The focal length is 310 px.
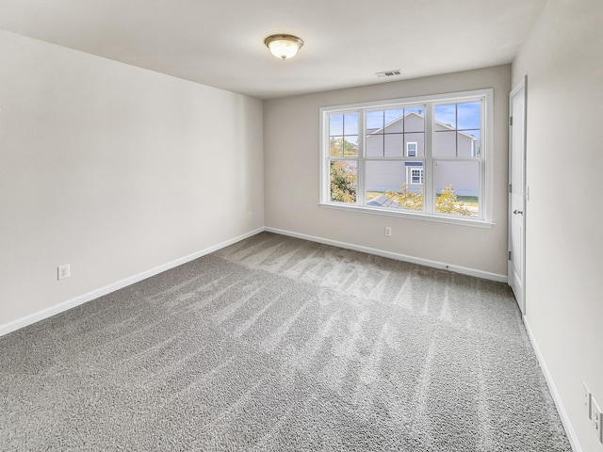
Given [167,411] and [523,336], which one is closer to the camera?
[167,411]

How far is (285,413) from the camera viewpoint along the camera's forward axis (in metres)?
1.73

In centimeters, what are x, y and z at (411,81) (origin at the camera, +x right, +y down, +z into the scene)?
(143, -188, 398)

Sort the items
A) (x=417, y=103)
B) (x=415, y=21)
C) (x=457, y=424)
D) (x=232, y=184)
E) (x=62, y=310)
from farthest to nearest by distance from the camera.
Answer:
1. (x=232, y=184)
2. (x=417, y=103)
3. (x=62, y=310)
4. (x=415, y=21)
5. (x=457, y=424)

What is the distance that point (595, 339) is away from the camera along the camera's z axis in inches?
50.5

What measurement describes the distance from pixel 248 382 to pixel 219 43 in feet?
9.24

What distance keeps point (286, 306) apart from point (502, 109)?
318cm

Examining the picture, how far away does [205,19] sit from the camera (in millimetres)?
2289

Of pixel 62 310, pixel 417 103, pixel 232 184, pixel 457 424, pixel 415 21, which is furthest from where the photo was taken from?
pixel 232 184

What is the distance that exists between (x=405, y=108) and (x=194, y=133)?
9.61 feet

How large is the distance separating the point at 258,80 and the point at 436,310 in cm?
350

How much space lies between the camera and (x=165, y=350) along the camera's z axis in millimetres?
2326

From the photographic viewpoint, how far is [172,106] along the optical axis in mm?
3895

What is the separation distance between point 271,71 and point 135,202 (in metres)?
2.23

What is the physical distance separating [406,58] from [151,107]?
2.94 m

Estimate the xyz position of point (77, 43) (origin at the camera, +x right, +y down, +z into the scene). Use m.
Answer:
(-1.99, -1.62, 2.72)

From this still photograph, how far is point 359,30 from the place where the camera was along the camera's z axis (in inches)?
98.1

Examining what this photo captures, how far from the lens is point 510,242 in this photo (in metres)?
3.42

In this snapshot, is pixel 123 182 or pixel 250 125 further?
pixel 250 125

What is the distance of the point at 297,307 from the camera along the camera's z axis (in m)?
3.00

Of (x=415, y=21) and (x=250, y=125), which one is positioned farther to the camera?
(x=250, y=125)

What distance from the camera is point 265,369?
2.11m

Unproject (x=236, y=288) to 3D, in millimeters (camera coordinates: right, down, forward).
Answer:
(-734, 702, 3420)
